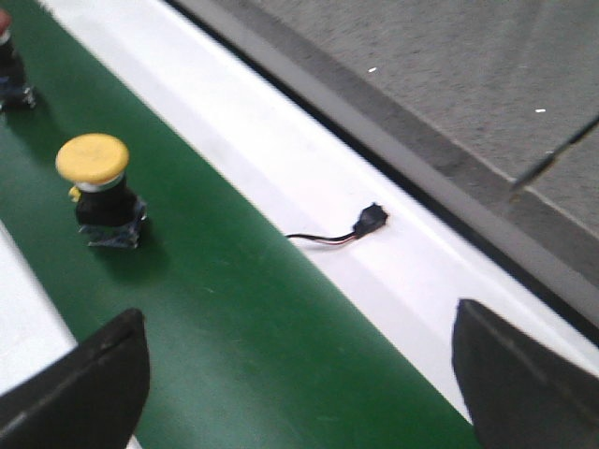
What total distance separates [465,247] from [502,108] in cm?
13.4

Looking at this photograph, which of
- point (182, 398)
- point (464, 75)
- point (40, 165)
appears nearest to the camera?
point (182, 398)

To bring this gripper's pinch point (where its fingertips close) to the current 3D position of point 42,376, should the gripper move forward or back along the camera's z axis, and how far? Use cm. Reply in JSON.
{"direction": "back", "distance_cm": 3.5}

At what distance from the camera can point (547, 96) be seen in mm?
460

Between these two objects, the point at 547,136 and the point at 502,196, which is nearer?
the point at 502,196

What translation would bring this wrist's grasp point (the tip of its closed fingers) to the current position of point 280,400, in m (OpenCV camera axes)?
(-0.012, 0.070, 0.137)

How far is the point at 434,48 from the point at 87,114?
1.146 feet

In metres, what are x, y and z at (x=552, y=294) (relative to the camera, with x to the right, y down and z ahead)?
(0.225, 0.071, 0.408)

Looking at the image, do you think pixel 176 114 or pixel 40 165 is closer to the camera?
pixel 40 165

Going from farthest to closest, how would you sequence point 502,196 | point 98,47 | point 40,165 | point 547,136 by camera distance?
point 98,47 > point 547,136 > point 502,196 > point 40,165

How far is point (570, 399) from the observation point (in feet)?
0.232

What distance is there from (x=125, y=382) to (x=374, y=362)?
0.660 feet

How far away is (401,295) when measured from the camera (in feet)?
1.273

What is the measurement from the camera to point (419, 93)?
43.1 centimetres

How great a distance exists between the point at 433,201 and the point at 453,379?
181mm

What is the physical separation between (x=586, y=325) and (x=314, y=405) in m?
0.274

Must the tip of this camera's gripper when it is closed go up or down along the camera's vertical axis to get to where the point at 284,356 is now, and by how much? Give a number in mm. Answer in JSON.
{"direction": "down", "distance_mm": 52}

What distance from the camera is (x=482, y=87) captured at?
1.489 feet

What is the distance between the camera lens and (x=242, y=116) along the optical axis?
1.686 ft

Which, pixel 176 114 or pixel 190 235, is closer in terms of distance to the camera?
pixel 190 235

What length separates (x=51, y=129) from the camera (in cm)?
36.6

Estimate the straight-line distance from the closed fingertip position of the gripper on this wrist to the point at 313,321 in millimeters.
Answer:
174

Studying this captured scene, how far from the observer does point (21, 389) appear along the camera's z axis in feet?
0.254

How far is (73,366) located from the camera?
0.277 feet

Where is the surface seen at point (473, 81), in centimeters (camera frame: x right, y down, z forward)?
(17.4, -13.0, 45.8)

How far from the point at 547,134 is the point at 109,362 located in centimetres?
42.9

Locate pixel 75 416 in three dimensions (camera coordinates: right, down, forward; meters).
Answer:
(-0.038, 0.035, 0.080)
